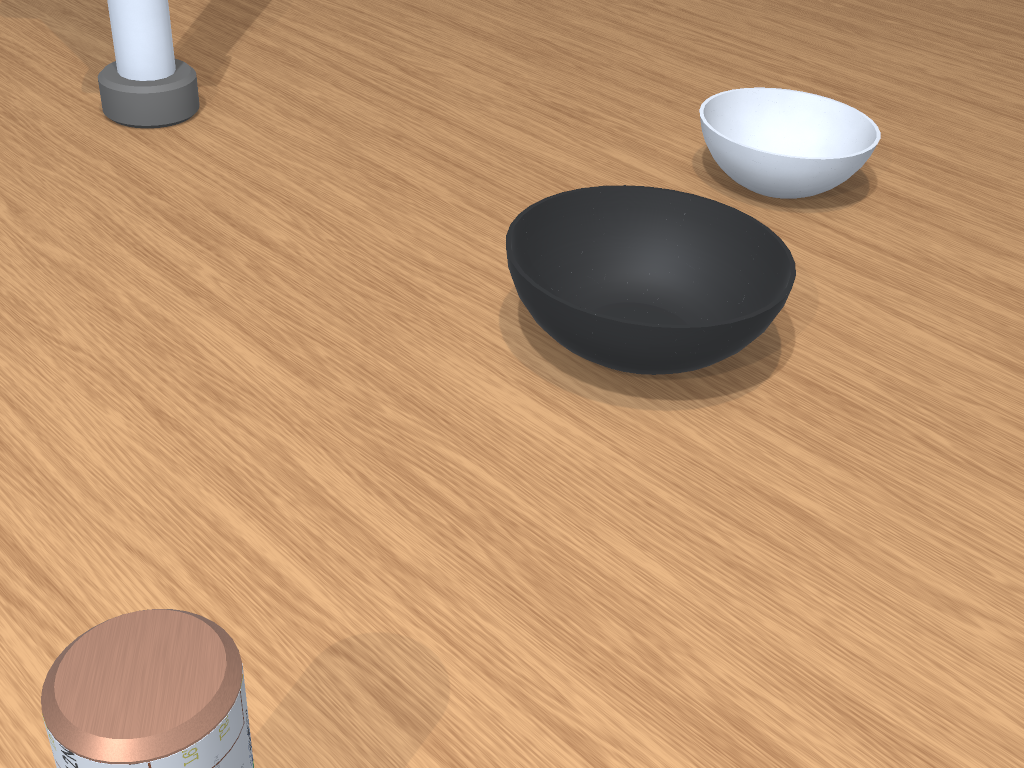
the bowl at (647, 276) depth from viewpoint = 749 millimetres
distant one of the spot at (131, 80), the spot at (1023, 318) = the spot at (131, 80)
point-to-point distance the bowl at (647, 276)–the spot at (723, 131) = 236 millimetres
